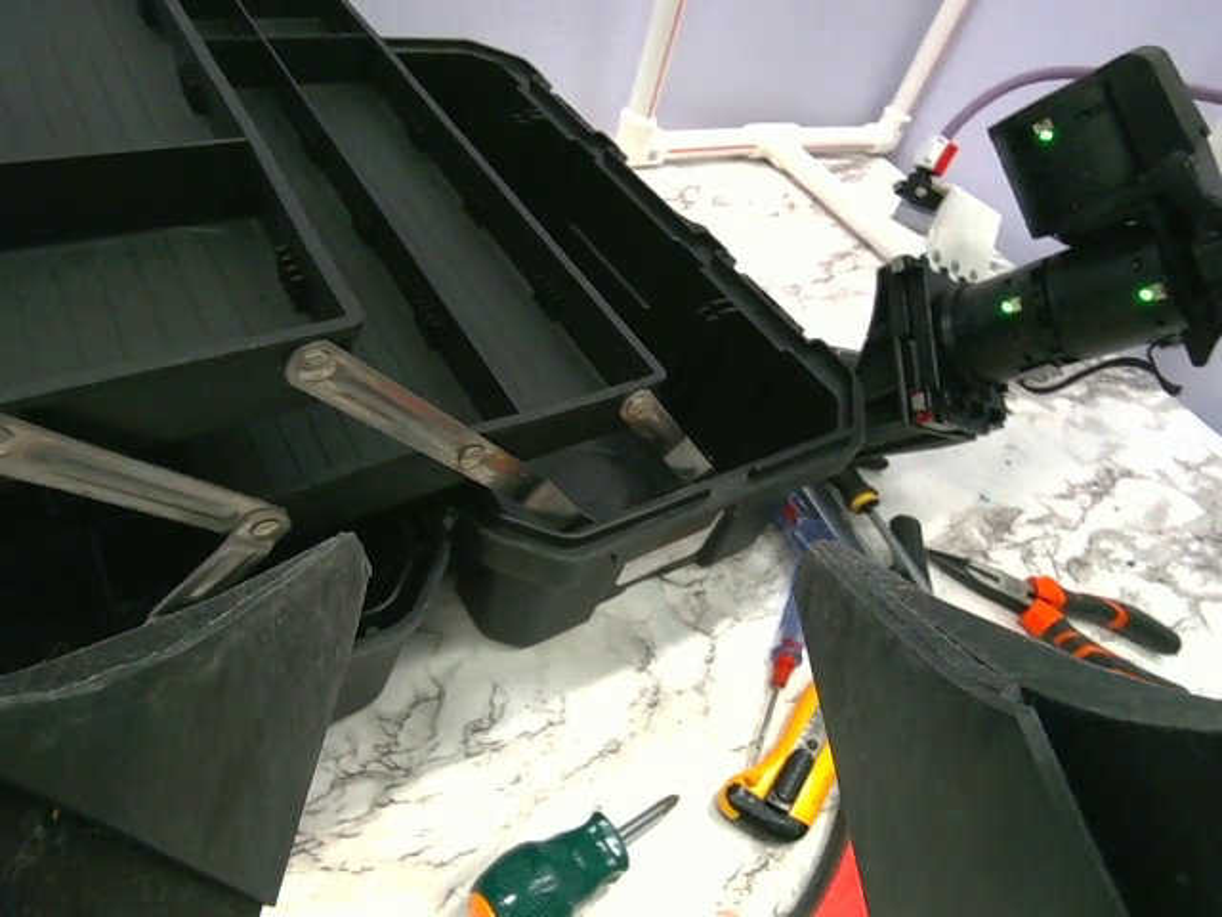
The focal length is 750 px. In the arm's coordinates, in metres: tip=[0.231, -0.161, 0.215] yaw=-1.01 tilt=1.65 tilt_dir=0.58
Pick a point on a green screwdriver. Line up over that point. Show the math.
Green screwdriver: pixel (554, 868)
Where the gripper would land: (478, 866)
Offset right in the picture: about 0.025 m
Offset up in the picture: about -0.007 m
Picture right, in the arm's axes = (cos(yaw), sin(yaw)) = (cos(-1.01), sin(-1.01)) = (0.532, -0.847)
Picture up, in the arm's axes = (-sin(yaw), cos(yaw)) = (0.847, 0.532)
Move = offset right * picture right + offset up * picture up = 0.025 * (0.532, -0.847) + (-0.007) * (0.847, 0.532) = (0.007, -0.025) m
Target = tip + move = (0.231, -0.161) + (0.007, -0.025) = (0.238, -0.186) m
Length of the move = sqrt(0.007^2 + (-0.025)^2) = 0.026 m
Lined up before moving (within 0.02 m)? 0.026 >= 0.02, so no
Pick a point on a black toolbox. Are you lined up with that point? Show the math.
Black toolbox: pixel (575, 344)
Where the gripper would land: (478, 866)
Offset right in the picture: about 0.006 m
Offset up in the picture: about 0.160 m
Picture right, in the arm's axes = (cos(yaw), sin(yaw)) = (cos(-1.01), sin(-1.01)) = (0.532, -0.847)
Picture up, in the arm's axes = (-sin(yaw), cos(yaw)) = (0.847, 0.532)
Move = offset right * picture right + offset up * picture up = 0.006 * (0.532, -0.847) + 0.160 * (0.847, 0.532) = (0.139, 0.080) m
Target = tip + move = (0.231, -0.161) + (0.139, 0.080) = (0.370, -0.081) m
Length of the move = sqrt(0.139^2 + 0.080^2) = 0.160 m
Lined up (within 0.02 m)? 0.160 >= 0.02, so no
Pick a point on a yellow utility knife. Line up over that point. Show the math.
Yellow utility knife: pixel (785, 776)
Where the gripper would land: (478, 866)
Offset right in the picture: about 0.127 m
Offset up in the picture: about 0.039 m
Picture right, in the arm's axes = (cos(yaw), sin(yaw)) = (cos(-1.01), sin(-1.01)) = (0.532, -0.847)
Picture up, in the arm's axes = (-sin(yaw), cos(yaw)) = (0.847, 0.532)
Move = offset right * picture right + offset up * picture up = 0.127 * (0.532, -0.847) + 0.039 * (0.847, 0.532) = (0.101, -0.087) m
Target = tip + move = (0.231, -0.161) + (0.101, -0.087) = (0.332, -0.248) m
Length of the move = sqrt(0.101^2 + (-0.087)^2) = 0.133 m
Lined up before moving (within 0.02 m)? 0.133 >= 0.02, so no
